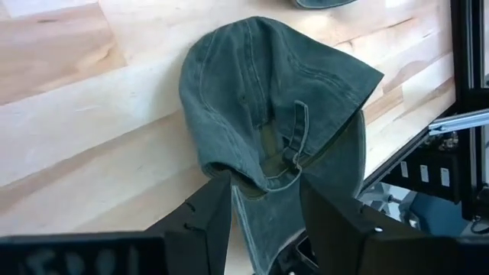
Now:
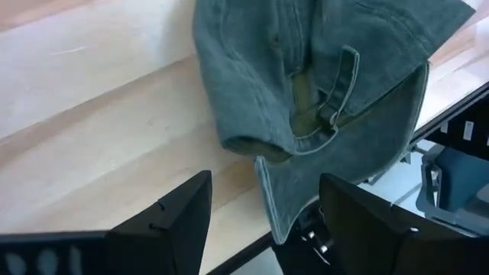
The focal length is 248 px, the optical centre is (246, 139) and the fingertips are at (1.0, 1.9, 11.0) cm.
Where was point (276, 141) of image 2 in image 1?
[246, 171]
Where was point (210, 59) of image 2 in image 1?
[192, 109]
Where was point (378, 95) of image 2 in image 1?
[328, 137]
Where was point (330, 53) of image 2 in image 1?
[286, 106]
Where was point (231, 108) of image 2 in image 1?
[208, 141]
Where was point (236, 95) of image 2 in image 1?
[212, 133]
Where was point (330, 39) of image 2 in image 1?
[285, 96]
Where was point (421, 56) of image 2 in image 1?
[352, 106]
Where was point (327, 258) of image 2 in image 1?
out of view
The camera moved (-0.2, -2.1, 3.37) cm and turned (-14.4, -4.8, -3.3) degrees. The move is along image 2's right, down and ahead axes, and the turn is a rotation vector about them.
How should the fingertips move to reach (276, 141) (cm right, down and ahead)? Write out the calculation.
Match in image 1: (246, 171)
Lens distortion: small
Corrected for the turn = (246, 171) rotated by (14.4, 4.8, 3.3) degrees = (267, 109)
Disparity in y = 109 - 141 = -32 px
Pixels from centre = 109 - 139 = -30 px
Depth = (focal length × move down - pixels from centre × move ahead) / disparity = (248 × (-2.1) - (-30) × 3.37) / (-32) = (-520.8 - (-101.1)) / (-32) = -419.7 / (-32) = 13.1 cm
Right of the camera = (x - centre x) × depth / focal length = (276 - 246) × 13.1 / 248 = 1.6 cm
Down from the camera = (y - centre y) × depth / focal length = (141 - 139) × 13.1 / 248 = 0.1 cm
Offset = (right, down, depth) - fingertips = (1.6, 0.1, 13.1) - (1.0, 1.9, 11.0) = (0.6, -1.8, 2.1) cm
Between the fingers? no
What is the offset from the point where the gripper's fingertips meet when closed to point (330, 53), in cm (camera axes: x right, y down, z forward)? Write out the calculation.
Match in image 1: (286, 106)
Lens distortion: small
Corrected for the turn = (286, 106) rotated by (14.4, 4.8, 3.3) degrees = (315, 41)
Disparity in x = 315 - 330 = -15 px
Pixels from centre = 315 - 246 = 69 px
Depth = (focal length × move right - pixels from centre × move ahead) / disparity = (248 × (-0.2) - 69 × 3.37) / (-15) = (-49.6 - 232.53) / (-15) = -282.13 / (-15) = 18.8 cm
Right of the camera = (x - centre x) × depth / focal length = (330 - 246) × 18.8 / 248 = 6.4 cm
Down from the camera = (y - centre y) × depth / focal length = (53 - 139) × 18.8 / 248 = -6.5 cm
Offset = (right, down, depth) - fingertips = (6.4, -6.5, 18.8) - (1.0, 1.9, 11.0) = (5.4, -8.4, 7.8) cm
Between the fingers? no
